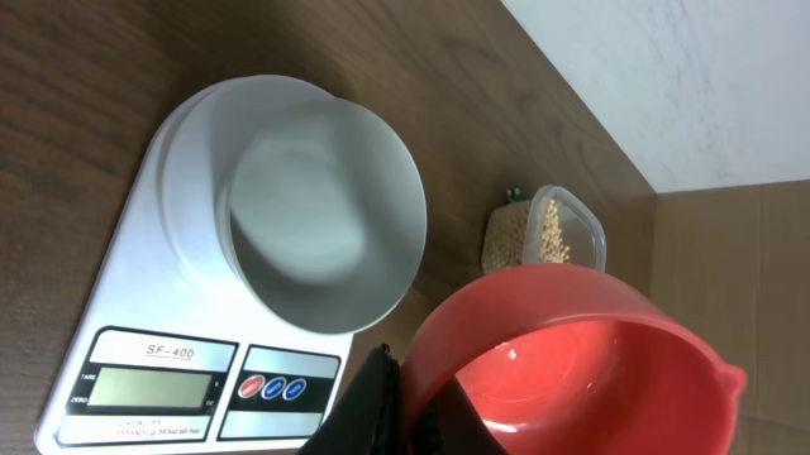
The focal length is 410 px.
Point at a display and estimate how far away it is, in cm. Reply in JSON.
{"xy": [128, 386], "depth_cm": 19.6}
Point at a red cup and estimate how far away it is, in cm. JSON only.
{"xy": [591, 379], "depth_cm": 10.1}
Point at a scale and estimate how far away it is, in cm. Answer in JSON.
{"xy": [195, 377], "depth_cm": 21.6}
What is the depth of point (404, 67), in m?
0.358
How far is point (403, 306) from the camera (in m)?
0.350
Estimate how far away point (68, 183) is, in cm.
19.6
